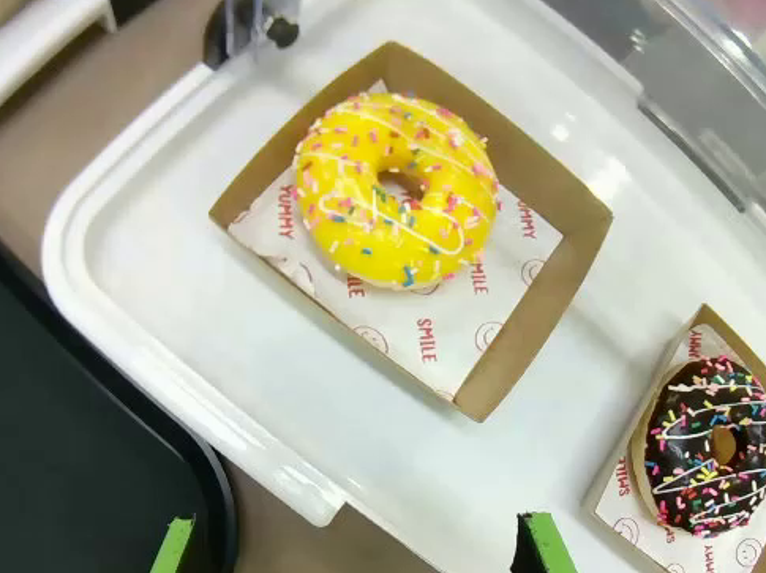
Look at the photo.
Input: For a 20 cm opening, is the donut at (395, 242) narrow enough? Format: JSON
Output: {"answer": true}
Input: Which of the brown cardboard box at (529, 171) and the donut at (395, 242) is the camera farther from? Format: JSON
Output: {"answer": "brown cardboard box"}
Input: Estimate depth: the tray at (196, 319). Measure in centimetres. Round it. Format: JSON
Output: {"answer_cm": 24}
